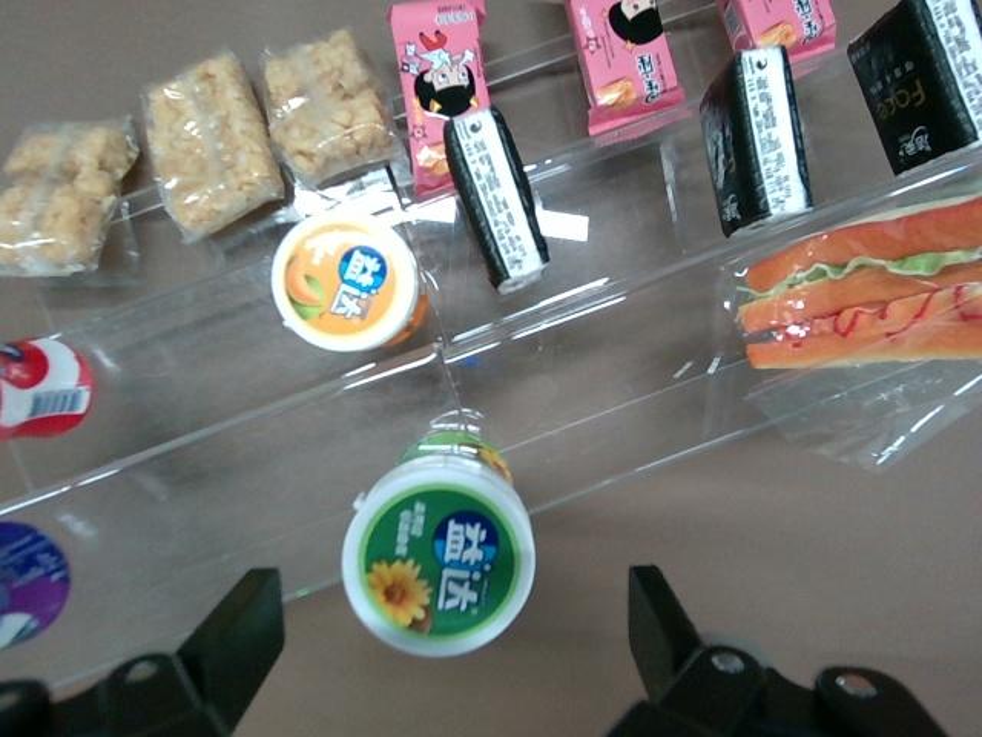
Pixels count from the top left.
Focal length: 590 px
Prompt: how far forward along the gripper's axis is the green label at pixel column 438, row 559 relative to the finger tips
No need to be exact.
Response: Still 1 centimetre.

